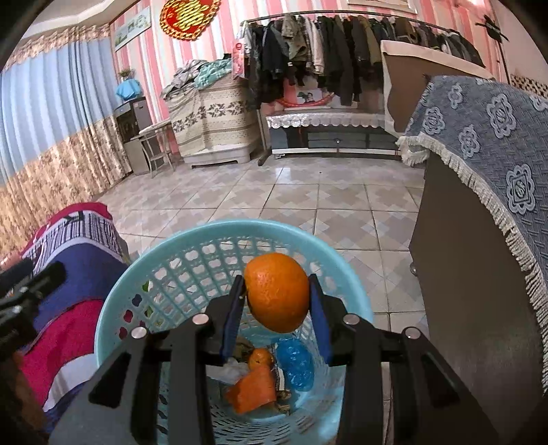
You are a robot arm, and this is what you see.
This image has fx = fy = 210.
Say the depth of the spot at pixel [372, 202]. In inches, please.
43.4 in.
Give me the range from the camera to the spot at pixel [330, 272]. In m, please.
0.181 m.
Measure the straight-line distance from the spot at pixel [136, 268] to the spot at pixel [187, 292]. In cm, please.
8.0 cm.
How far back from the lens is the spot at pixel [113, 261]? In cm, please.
30.6 cm.
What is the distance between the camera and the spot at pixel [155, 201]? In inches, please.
60.8 in.
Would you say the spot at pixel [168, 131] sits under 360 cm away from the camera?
Yes.
